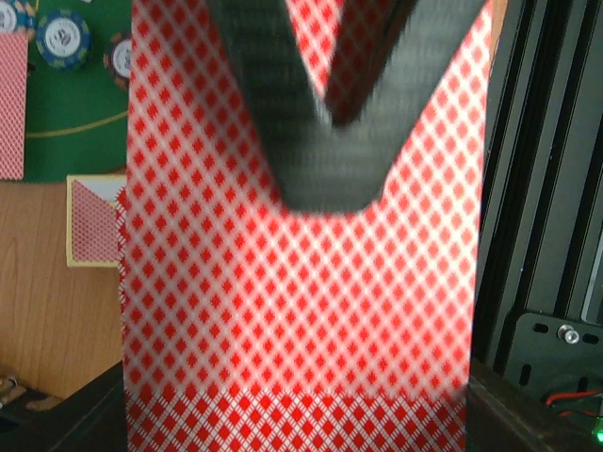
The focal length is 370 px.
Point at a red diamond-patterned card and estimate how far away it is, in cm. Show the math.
Position in the image: (284, 330)
Edge pixels: (122, 224), (477, 231)
Size in pixels = sqrt((477 - 122)^2 + (231 - 224)^2) = 355 px
True size ≈ 6.2 cm
Distance = focal length * true size / size in pixels = 370 * 6.2 / 355 = 6.5 cm
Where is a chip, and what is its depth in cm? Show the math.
Position in the image: (63, 40)
Edge pixels: (38, 46), (90, 33)
Size in pixels = sqrt((90 - 38)^2 + (46 - 33)^2) = 54 px
True size ≈ 3.9 cm
Distance = focal length * true size / size in pixels = 370 * 3.9 / 54 = 26.7 cm
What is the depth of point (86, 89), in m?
0.273
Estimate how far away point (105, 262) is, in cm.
25.7
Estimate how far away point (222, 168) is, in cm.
6.3
